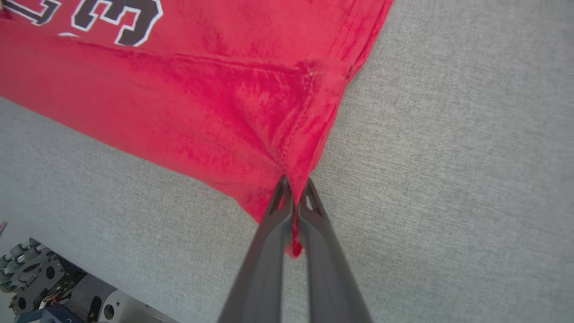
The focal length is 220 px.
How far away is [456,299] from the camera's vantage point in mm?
126

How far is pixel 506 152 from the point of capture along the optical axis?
4.89 inches

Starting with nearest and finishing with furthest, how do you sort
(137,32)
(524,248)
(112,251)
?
(524,248), (137,32), (112,251)

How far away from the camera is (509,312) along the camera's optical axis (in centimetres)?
12.1

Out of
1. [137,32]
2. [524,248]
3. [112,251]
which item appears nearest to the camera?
[524,248]

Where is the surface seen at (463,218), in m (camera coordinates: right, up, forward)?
(0.105, -0.034, 0.126)

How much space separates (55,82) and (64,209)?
0.11 meters

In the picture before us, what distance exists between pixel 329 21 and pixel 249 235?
149mm

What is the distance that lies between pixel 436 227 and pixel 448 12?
13.6 centimetres

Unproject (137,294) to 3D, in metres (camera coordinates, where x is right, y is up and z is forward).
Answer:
(-0.117, -0.107, 0.171)

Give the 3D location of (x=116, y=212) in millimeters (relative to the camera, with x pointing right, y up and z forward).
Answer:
(-134, -42, 172)

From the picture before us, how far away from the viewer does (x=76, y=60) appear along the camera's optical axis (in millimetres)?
161

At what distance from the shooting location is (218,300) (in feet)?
0.51

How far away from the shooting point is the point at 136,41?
0.15 m

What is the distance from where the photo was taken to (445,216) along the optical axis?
128 mm

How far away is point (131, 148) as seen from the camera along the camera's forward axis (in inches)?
6.26

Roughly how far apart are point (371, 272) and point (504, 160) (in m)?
0.10

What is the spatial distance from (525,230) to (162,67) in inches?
9.82

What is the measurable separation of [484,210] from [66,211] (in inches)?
12.33

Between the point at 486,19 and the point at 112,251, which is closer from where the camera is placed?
the point at 486,19

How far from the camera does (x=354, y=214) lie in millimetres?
138

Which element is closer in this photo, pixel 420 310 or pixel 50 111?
pixel 420 310

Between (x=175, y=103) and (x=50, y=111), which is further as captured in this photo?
(x=50, y=111)
